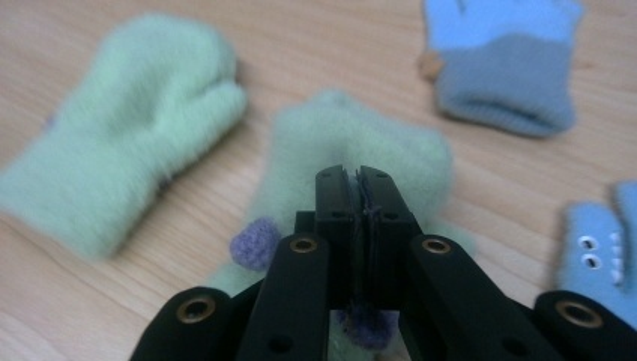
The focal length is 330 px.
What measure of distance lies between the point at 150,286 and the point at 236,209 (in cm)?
4.1

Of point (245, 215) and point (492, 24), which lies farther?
point (492, 24)

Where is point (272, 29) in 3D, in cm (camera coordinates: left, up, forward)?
(2.7, 8.9, 19.2)

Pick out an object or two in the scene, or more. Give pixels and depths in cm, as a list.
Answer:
- green mitten (353, 151): 10.0 cm

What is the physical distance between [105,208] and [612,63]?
0.838 feet

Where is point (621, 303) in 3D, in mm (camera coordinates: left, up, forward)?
(-100, -40, 107)

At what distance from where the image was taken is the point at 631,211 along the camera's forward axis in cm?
12.5

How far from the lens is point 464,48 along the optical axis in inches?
6.65

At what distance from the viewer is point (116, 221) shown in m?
0.118

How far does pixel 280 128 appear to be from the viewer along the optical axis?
101 mm

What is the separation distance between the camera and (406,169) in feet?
0.326

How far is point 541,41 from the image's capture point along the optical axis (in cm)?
16.7

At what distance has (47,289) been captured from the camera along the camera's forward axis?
118 mm

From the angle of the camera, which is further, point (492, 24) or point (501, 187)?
point (492, 24)

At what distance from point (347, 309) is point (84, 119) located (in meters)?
0.132

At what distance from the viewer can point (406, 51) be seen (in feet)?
0.598

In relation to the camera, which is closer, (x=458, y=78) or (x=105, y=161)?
(x=105, y=161)
